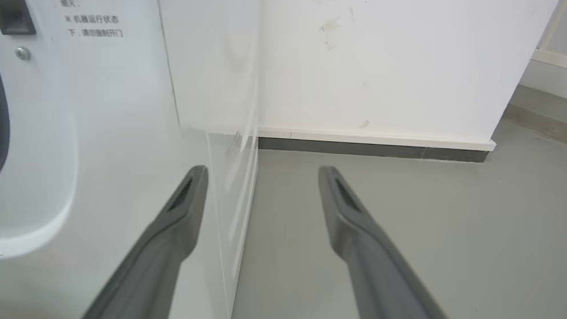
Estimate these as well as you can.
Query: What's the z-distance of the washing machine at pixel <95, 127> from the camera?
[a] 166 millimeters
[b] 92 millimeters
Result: a
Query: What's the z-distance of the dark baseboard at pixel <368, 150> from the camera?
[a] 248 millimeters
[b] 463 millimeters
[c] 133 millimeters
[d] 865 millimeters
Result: d
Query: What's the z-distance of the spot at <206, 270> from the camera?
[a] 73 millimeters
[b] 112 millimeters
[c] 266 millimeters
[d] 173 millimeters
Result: c
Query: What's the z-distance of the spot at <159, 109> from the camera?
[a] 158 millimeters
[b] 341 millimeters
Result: a
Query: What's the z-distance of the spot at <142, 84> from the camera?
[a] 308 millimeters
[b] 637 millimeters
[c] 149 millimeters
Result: c
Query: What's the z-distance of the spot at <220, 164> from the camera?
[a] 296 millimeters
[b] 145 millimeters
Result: a
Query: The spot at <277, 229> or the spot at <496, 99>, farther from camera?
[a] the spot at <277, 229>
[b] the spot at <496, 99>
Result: b
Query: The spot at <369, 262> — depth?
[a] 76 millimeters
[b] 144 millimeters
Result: a
